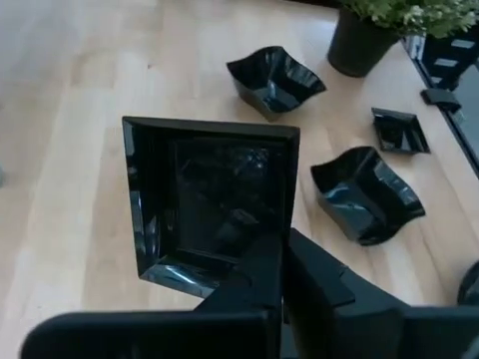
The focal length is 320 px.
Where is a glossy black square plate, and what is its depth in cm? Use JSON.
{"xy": [214, 169], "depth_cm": 11.4}
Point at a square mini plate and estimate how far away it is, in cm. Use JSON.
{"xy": [399, 133], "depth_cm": 38.0}
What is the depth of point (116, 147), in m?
0.300
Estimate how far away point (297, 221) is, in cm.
29.8
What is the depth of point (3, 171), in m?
0.265
